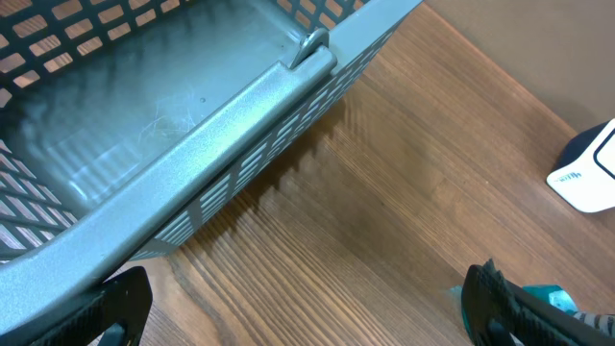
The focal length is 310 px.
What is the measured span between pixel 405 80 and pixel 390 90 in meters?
0.039

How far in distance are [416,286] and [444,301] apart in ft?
0.134

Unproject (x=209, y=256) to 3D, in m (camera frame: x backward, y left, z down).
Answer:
(-0.344, 0.110, 0.091)

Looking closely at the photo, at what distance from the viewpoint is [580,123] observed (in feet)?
1.821

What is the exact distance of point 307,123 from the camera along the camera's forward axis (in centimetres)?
32.3

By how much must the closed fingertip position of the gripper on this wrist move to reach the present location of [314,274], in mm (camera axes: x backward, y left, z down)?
(-269, -9, 83)

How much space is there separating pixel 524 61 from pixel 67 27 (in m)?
0.676

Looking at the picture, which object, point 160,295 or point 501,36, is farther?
point 501,36

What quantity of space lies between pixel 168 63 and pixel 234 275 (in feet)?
0.876

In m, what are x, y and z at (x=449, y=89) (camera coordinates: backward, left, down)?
(-0.523, -0.238, -0.142)

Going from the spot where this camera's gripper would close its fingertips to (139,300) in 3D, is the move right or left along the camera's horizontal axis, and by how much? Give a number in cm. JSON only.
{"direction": "left", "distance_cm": 4.8}

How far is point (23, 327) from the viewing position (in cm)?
6.1

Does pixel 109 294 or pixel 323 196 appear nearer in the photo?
pixel 109 294

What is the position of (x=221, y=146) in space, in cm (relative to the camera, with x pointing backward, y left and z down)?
(-9.8, 2.7, -0.9)

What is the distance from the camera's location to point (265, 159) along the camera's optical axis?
286mm

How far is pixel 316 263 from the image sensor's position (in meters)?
0.369

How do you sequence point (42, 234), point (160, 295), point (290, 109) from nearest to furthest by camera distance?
point (290, 109)
point (42, 234)
point (160, 295)

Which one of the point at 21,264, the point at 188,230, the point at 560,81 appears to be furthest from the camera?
the point at 560,81

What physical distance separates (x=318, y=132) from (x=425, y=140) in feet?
0.552

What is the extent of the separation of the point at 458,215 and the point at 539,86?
0.324m

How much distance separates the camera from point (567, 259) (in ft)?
1.500

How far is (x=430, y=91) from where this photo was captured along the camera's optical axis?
51.0cm

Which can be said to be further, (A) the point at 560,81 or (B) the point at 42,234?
(A) the point at 560,81

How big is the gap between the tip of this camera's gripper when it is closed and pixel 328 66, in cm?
7.8

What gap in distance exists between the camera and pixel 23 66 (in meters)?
0.305

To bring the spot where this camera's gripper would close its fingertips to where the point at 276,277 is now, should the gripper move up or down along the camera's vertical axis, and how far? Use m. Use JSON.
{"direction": "down", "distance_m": 0.083}

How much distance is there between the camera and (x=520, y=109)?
54.8 cm
